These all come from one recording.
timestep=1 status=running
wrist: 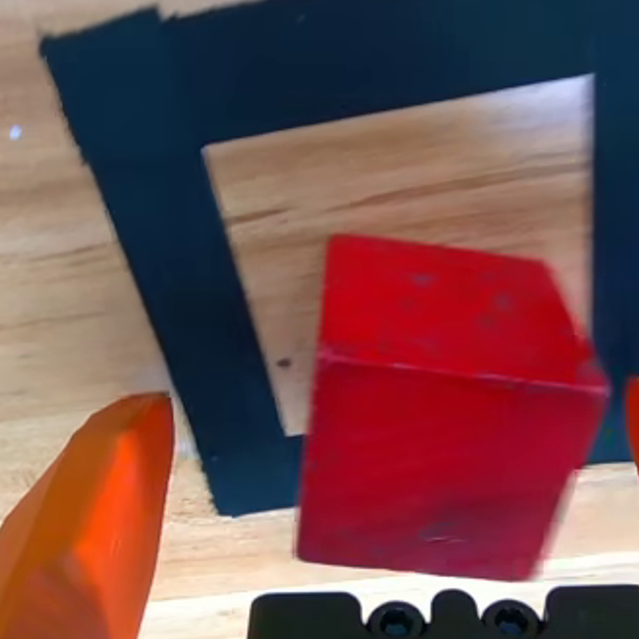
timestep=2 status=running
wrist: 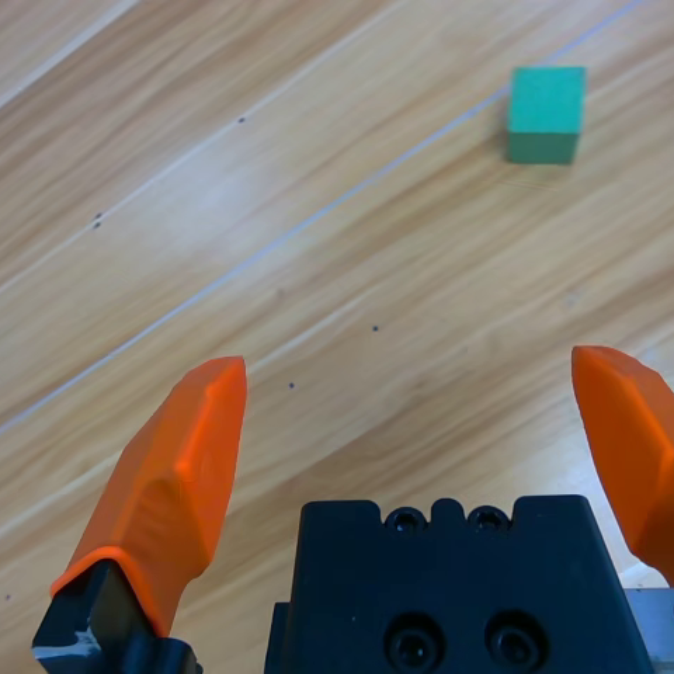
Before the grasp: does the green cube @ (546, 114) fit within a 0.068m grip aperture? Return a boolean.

true

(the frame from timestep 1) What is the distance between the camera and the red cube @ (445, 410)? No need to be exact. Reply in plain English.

About 0.11m from the camera.

